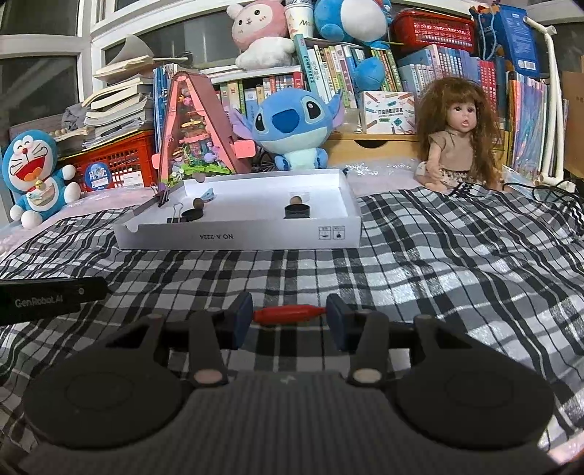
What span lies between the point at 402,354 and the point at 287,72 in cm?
56.9

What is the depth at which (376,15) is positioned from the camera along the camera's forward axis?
0.48 m

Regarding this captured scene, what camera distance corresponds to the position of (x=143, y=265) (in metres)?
0.27

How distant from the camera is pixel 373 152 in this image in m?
0.55

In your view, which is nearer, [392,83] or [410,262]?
[410,262]

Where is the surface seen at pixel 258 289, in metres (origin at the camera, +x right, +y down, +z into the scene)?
(-0.025, 0.047, 0.224)

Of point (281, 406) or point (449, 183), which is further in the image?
point (449, 183)

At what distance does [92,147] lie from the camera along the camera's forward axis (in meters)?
0.53

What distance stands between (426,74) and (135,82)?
2.159ft

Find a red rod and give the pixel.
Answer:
(290, 315)

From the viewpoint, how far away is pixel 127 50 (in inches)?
19.42

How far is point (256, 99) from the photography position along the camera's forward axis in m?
0.58

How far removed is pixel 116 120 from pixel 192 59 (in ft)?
1.15

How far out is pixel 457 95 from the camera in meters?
0.39

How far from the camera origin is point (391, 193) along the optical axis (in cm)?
38.6

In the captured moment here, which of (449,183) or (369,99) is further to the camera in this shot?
(369,99)

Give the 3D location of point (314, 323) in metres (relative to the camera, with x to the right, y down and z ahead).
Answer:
(0.018, 0.064, 0.185)

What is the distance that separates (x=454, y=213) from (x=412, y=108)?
0.32 m
